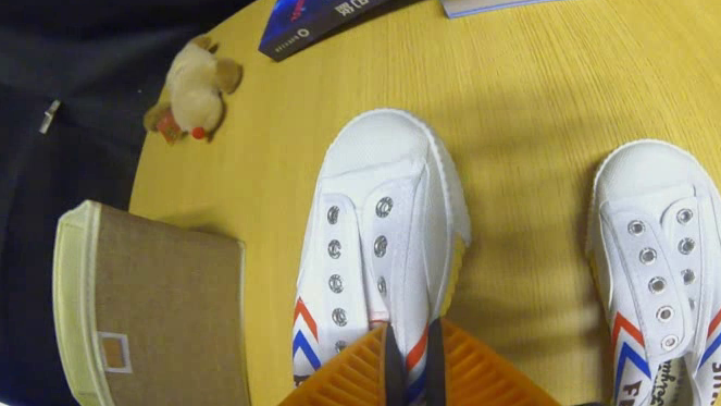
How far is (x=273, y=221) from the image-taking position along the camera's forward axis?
13.64 inches

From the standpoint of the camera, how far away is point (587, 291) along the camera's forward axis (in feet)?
0.606

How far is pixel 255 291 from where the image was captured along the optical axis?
337mm

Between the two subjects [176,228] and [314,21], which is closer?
[176,228]

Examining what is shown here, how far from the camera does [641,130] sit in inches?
7.31

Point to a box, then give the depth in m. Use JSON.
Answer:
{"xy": [148, 322], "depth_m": 0.238}

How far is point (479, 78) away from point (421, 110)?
5.8 cm

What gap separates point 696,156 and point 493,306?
0.615ft

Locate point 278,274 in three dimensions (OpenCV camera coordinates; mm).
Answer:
(-78, 77, 325)

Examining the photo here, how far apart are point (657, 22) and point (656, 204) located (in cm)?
21.1

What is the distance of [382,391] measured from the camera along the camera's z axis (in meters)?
0.093

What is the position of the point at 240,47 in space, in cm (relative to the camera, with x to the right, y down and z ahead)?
(-20.9, -28.8, 51.8)

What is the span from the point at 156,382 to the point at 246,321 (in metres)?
0.129

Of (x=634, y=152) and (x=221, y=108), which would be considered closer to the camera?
(x=634, y=152)

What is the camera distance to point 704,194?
0.120 m

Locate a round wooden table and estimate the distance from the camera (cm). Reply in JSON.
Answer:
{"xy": [561, 73], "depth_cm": 22.8}

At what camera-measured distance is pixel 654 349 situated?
0.108 metres

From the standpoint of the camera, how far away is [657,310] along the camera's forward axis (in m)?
0.115

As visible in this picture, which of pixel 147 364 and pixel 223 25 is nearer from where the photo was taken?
pixel 147 364
